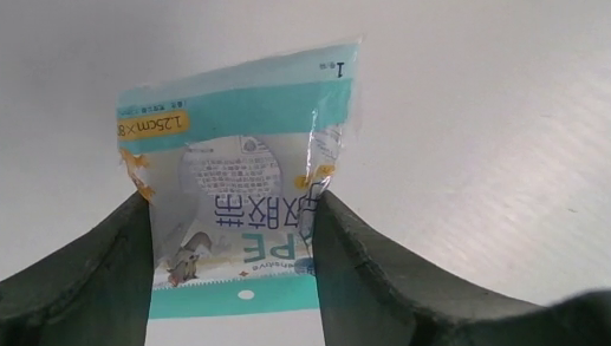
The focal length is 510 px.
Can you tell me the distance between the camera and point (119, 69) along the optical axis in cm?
21.4

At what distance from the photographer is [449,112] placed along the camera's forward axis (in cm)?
22.0

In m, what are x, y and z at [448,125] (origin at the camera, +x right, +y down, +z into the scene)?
(0.059, -0.020, 0.222)

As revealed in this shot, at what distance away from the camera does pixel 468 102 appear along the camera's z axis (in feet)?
0.717

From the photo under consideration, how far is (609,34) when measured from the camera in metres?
0.210

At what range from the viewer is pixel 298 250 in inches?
5.49

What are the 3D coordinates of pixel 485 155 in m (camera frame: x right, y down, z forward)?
(0.075, -0.008, 0.226)

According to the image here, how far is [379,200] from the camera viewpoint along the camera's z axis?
0.233 meters

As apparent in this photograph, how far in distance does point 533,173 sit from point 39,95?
21.9 centimetres

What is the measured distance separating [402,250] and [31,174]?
7.80 inches

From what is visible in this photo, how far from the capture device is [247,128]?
4.90 inches

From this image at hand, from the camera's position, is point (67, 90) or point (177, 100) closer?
point (177, 100)

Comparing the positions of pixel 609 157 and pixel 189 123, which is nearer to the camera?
pixel 189 123

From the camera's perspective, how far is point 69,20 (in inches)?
8.17

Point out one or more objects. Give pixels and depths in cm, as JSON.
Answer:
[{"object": "small teal-and-white packet", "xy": [239, 155], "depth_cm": 12.7}]

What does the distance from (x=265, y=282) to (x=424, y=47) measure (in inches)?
4.77

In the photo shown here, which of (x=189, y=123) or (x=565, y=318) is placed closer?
(x=565, y=318)

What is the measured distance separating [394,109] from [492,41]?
0.046m
